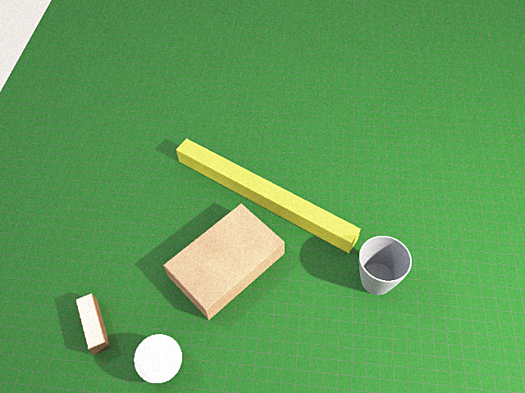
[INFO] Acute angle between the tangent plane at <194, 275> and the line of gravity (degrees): 90°
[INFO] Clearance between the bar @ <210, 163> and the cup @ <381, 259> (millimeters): 20 mm
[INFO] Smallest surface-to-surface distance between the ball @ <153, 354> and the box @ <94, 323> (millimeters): 33 mm
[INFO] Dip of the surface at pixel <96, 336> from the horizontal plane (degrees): 0°
